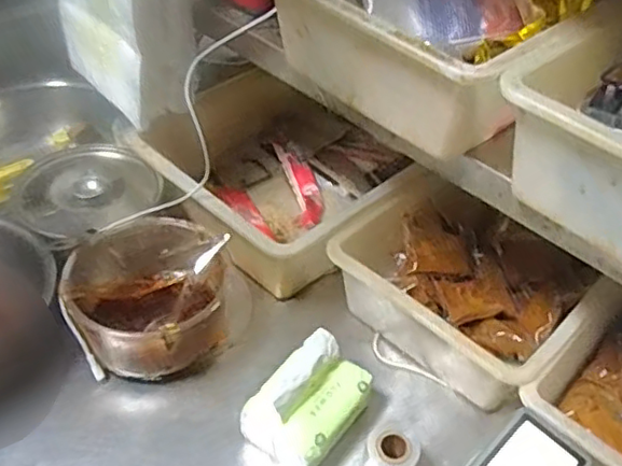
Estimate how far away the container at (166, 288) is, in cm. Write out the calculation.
Endpoints: (58, 298), (251, 299)
Physical size ≈ 22.1 cm
Size in pixels = sqrt((251 - 58)^2 + (299 - 298)^2) = 193 px
Focal length ≈ 670 px
Distance = focal length * physical size / size in pixels = 670 * 22.1 / 193 = 76.7 cm
